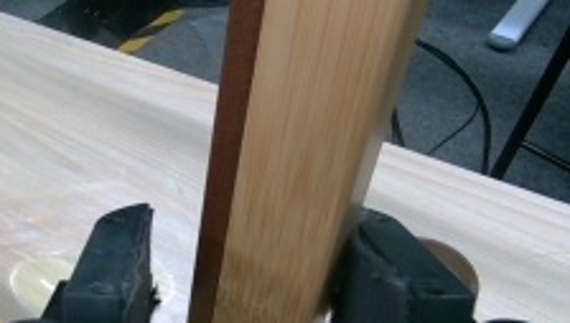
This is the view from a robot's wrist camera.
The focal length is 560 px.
Q: So how far away from us is pixel [505, 240] in this picture? Report lengths in inches. Round it. Leave out the unit.
A: 12
Q: So how far away from us is pixel [548, 270] in this picture? Report lengths in inches. Round it. Leave out the unit.
A: 12
Q: So how far away from us is pixel [561, 281] in this picture? Report lengths in inches. Round it. Leave out the unit.
A: 12
Q: So how far away from us is pixel [398, 123] in this picture? Report lengths in inches. Round it. Leave out the unit.
A: 55
Q: So how far away from us is pixel [566, 275] in this picture? Report lengths in inches. Round it. Leave out the unit.
A: 12
Q: So how far away from us is pixel [550, 197] in this picture? Report lengths in inches. Round it. Leave out the unit.
A: 48
Q: Depth of pixel [265, 16] from the viewer? Report lengths in inches. Round it. Leave out the unit.
A: 3
